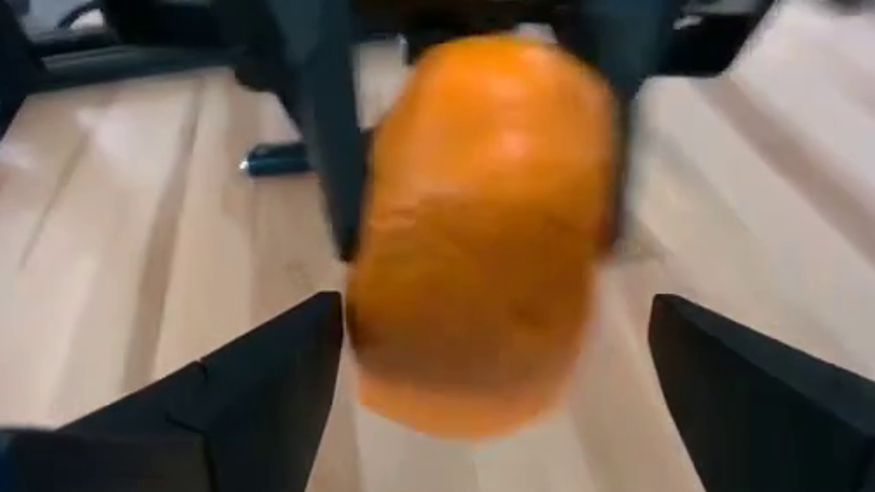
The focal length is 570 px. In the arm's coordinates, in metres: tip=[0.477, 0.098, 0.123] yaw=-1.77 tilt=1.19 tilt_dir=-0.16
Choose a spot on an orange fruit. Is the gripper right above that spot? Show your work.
Orange fruit: at (491, 150)
Spot straight below the gripper: (499, 318)
Offset right in the picture ≈ 0.000 m
Offset up in the picture ≈ 0.004 m
Picture right, in the arm's axes = (cos(yaw), sin(yaw)) = (cos(-1.77), sin(-1.77)) = (-0.198, -0.980)
Picture up, in the arm's axes = (-sin(yaw), cos(yaw)) = (0.980, -0.198)
Move = offset right × picture right + offset up × picture up = 0.000 × (-0.198, -0.980) + 0.004 × (0.980, -0.198) = (0.004, -0.001) m
Goal = tip + move = (0.477, 0.098) + (0.004, -0.001) = (0.481, 0.097) m
Distance to move = √(0.004² + (-0.001)²) = 0.004 m
Lined up (within 0.02 m)? 0.004 < 0.02, so yes
